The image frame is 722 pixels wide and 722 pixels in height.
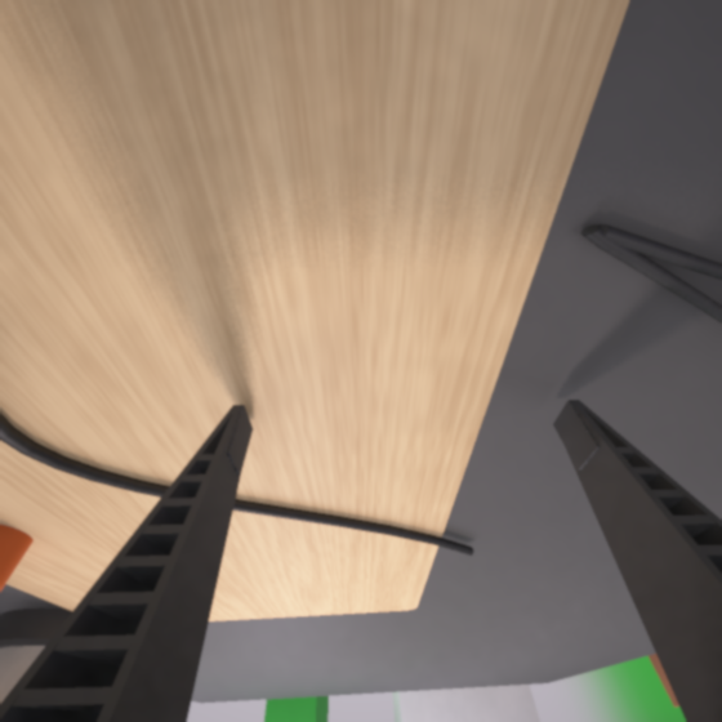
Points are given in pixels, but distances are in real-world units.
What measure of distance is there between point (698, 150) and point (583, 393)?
0.245ft

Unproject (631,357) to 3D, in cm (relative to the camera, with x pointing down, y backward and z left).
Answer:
(-0.1, -10.7, -8.7)

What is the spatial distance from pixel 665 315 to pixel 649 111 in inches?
2.28

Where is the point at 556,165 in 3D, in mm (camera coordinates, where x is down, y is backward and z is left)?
(-40, -67, -40)

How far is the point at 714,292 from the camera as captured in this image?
9.2cm

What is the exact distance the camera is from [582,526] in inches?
7.80

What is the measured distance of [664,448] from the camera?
0.471 ft

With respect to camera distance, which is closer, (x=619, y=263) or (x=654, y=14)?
(x=654, y=14)

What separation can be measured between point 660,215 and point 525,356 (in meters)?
0.05

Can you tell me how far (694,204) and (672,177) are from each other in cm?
1.0

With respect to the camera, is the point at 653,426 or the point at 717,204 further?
the point at 653,426

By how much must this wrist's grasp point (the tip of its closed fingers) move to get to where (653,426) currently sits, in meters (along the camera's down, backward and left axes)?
(0.008, -0.020, -0.102)

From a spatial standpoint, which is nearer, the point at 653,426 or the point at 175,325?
the point at 175,325

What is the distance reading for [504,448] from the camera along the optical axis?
0.455ft

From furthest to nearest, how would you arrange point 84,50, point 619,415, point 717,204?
point 619,415
point 717,204
point 84,50

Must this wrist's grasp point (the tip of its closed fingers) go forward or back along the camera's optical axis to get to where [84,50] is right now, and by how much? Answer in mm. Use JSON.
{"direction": "back", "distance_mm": 59}

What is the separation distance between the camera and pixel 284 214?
0.235ft

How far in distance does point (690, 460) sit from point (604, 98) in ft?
0.55

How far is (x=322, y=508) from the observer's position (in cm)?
16.5

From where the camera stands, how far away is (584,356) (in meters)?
0.11

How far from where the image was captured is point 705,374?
114mm

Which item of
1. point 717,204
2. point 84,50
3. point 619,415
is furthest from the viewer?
point 619,415

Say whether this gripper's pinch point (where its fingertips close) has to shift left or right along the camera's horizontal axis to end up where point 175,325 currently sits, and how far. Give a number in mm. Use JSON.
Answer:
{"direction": "left", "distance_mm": 65}

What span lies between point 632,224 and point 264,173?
0.08 meters

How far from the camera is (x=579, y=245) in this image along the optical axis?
8.1 centimetres

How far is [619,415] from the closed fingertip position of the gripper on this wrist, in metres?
0.09

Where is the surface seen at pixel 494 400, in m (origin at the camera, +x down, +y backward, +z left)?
(0.014, -0.118, -0.047)
